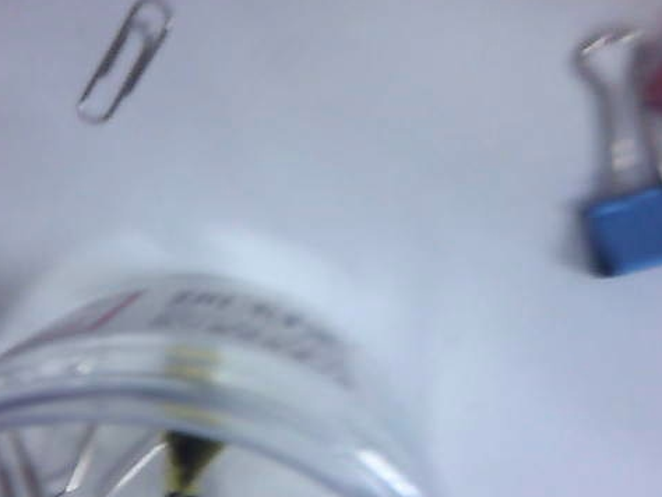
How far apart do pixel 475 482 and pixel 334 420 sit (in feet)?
0.125

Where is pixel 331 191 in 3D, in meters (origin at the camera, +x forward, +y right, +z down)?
(0.133, 0.000, -0.012)

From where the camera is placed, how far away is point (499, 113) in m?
0.132

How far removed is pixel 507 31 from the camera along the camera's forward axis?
0.129 m

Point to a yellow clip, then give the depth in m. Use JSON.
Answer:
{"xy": [190, 465], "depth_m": 0.136}

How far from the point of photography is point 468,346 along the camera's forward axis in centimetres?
13.9

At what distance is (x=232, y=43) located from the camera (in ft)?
0.421

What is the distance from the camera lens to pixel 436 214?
134 mm

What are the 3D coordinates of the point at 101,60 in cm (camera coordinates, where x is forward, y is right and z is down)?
(12.8, -4.6, -3.7)

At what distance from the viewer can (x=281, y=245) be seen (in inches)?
5.28

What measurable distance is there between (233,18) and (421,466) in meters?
0.104

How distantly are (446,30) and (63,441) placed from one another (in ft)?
0.385

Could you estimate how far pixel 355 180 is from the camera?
0.436ft

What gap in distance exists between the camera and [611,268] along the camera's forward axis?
128mm

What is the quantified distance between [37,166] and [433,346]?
0.299 ft
